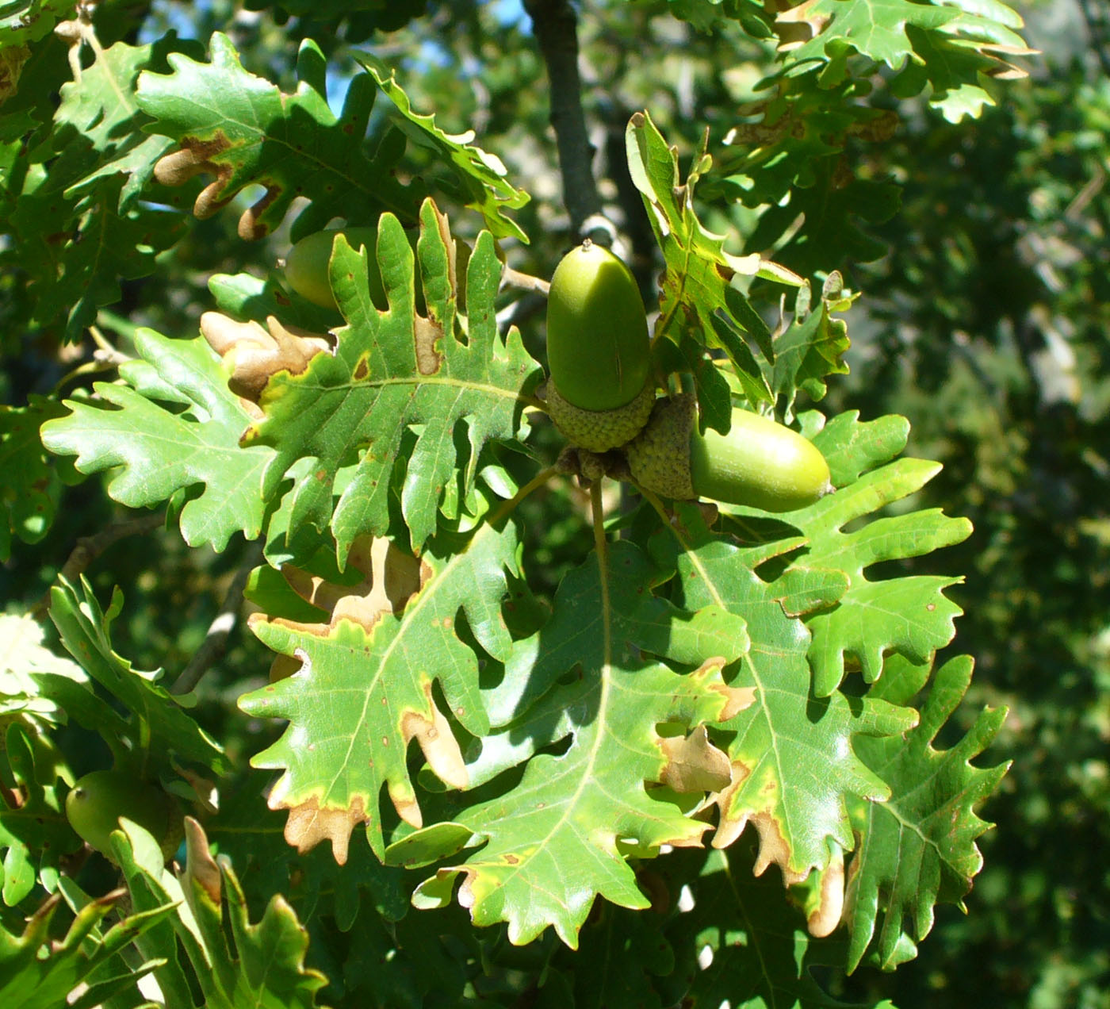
- the green oak leaf at column 599, row 758 depth estimate (cm): 26
- estimated depth of the spot at column 696, row 604 (cm): 28
- the spot at column 866, row 480 depth from viewpoint (cm): 29
- the acorn cap at column 601, row 420 depth from viewpoint (cm): 27
- distance from camera to the spot at column 498, row 356 (cm): 27
